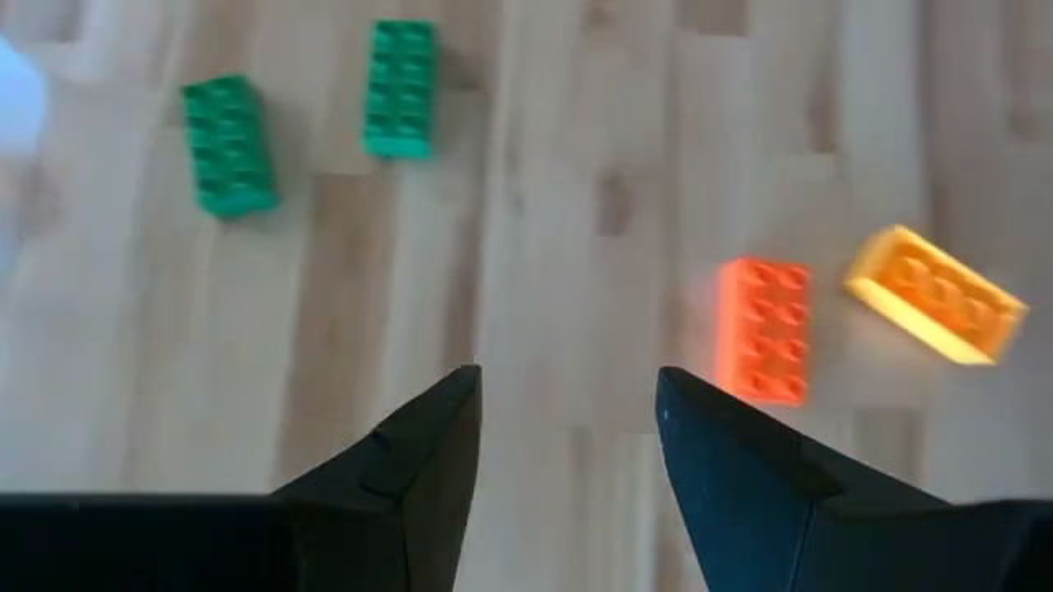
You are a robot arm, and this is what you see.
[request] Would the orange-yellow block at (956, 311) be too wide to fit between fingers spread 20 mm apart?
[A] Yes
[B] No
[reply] A
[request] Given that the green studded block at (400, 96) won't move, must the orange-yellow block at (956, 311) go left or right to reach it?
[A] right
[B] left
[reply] B
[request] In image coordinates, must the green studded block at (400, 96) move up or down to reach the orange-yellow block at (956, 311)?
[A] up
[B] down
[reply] B
